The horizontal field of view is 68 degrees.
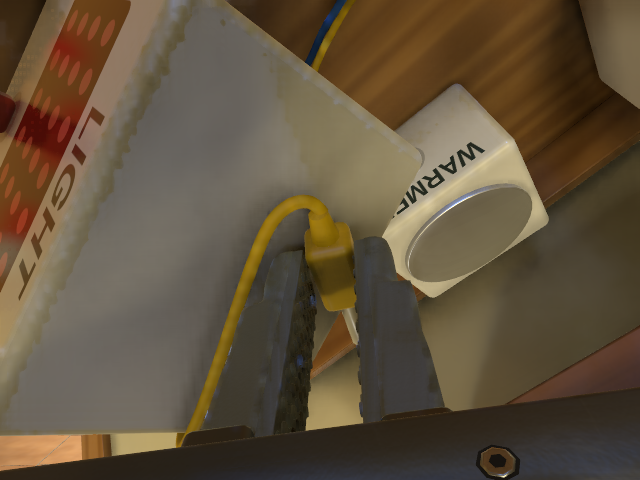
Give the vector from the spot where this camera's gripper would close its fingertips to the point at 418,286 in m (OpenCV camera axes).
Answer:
(0.077, 0.029, 0.242)

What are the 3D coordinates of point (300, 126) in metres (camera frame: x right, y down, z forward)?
(-0.006, -0.034, 0.141)

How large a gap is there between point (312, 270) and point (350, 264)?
1.2 centimetres

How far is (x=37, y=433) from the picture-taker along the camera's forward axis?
0.131 metres

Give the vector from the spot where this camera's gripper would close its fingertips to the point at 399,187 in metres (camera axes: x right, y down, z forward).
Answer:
(0.025, -0.030, 0.026)

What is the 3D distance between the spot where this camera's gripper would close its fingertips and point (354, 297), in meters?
0.013

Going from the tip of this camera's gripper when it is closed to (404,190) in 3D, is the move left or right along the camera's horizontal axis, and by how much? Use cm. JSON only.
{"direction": "right", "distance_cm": 2.8}

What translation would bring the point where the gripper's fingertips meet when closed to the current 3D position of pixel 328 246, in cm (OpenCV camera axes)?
(-0.2, -0.8, -0.8)

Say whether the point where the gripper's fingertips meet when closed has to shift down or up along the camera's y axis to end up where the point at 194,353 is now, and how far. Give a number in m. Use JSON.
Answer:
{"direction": "down", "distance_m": 0.026}

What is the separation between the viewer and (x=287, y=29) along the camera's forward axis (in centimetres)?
26.9

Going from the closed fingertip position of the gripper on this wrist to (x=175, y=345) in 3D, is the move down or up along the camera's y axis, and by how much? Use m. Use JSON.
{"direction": "down", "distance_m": 0.022}

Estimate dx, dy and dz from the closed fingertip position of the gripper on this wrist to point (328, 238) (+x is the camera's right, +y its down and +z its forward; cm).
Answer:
(-0.2, -1.1, -0.9)

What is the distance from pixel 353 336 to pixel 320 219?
6.2 centimetres

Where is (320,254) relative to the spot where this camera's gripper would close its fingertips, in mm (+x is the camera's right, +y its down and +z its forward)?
(-5, -6, -8)

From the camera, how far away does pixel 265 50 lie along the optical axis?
0.125 m

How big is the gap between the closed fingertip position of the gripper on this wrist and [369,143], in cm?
4.5

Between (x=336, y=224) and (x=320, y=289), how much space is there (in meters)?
0.022

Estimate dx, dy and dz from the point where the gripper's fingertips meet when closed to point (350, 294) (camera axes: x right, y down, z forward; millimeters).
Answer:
(5, 8, 4)

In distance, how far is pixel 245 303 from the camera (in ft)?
0.475

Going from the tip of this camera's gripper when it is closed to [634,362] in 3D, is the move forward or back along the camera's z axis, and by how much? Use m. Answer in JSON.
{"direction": "forward", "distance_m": 0.078}
